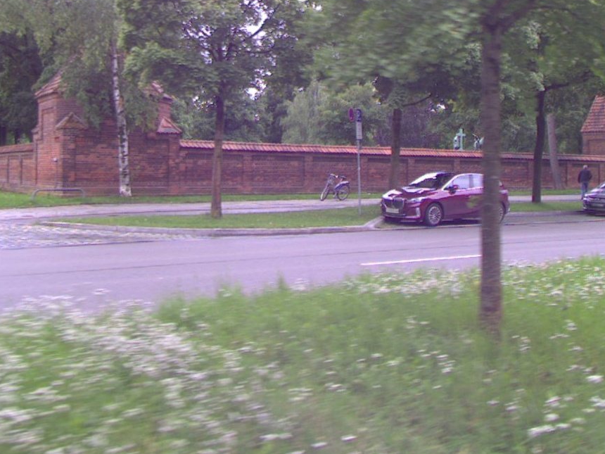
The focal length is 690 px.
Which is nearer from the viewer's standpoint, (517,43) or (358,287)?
(517,43)

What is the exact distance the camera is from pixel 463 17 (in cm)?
337

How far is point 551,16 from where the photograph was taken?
5.46 meters

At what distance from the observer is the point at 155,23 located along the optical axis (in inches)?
648

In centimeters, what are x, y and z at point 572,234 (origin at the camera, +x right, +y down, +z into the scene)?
(627, 15, 1667)

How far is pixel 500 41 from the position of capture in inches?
209

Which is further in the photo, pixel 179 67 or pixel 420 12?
pixel 179 67

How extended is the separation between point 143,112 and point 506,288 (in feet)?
64.1

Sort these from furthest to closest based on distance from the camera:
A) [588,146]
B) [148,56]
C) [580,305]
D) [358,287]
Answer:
1. [588,146]
2. [148,56]
3. [358,287]
4. [580,305]

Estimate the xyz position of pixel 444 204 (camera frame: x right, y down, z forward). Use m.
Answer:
(4.18, -0.66, 20.81)

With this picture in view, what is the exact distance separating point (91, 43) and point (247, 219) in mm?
8594

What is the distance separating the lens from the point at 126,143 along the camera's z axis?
2603cm

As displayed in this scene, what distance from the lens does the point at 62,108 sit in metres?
25.0

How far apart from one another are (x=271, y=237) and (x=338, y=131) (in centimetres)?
2711

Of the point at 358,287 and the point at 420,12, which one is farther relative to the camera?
the point at 358,287

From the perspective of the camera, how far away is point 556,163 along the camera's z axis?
41.1 m

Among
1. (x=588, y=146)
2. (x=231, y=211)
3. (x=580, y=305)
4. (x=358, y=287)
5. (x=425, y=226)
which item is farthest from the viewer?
(x=588, y=146)

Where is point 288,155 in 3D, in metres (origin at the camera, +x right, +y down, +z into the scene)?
(-0.66, -3.06, 30.38)

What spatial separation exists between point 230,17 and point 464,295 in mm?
11264

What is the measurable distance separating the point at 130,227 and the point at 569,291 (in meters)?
12.8

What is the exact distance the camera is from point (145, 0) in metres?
16.2

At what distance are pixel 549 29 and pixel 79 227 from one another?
1370cm

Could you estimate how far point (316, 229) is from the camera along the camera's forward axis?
18286 mm
